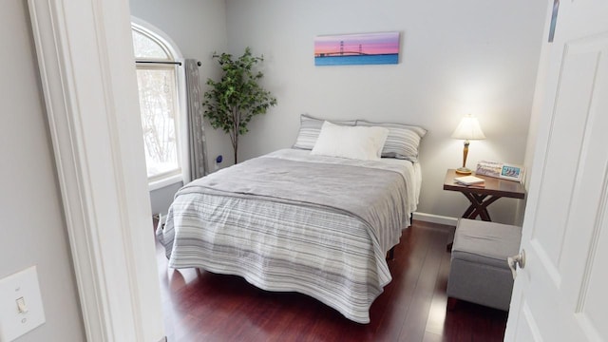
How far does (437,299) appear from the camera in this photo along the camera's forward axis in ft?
7.86

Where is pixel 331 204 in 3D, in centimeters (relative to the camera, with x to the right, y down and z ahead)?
(17, 21, 220)

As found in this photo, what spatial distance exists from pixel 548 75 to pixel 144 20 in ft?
11.4

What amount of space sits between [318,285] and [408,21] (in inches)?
109

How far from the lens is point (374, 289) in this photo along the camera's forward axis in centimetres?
205

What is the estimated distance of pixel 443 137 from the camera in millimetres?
3596

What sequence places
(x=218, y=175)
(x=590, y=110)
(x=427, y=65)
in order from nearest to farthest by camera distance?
(x=590, y=110), (x=218, y=175), (x=427, y=65)

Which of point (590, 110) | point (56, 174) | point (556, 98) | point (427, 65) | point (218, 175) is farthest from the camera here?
point (427, 65)

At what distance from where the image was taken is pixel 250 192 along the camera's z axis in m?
2.43

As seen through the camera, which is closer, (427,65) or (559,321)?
(559,321)

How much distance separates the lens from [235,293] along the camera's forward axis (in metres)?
2.47

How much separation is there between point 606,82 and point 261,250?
6.34ft

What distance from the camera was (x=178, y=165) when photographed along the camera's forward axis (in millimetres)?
4211

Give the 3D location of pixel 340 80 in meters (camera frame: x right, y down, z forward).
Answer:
(0.41, -1.02, 3.97)

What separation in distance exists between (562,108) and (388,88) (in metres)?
2.94

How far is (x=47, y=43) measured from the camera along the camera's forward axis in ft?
1.74

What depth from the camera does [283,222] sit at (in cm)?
224

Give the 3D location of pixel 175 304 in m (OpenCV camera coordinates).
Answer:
(-0.85, 0.89, 2.34)

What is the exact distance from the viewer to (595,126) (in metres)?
0.73

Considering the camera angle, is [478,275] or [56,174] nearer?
[56,174]

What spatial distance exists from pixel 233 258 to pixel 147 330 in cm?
171

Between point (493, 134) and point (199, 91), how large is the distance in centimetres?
317

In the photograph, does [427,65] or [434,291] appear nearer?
[434,291]
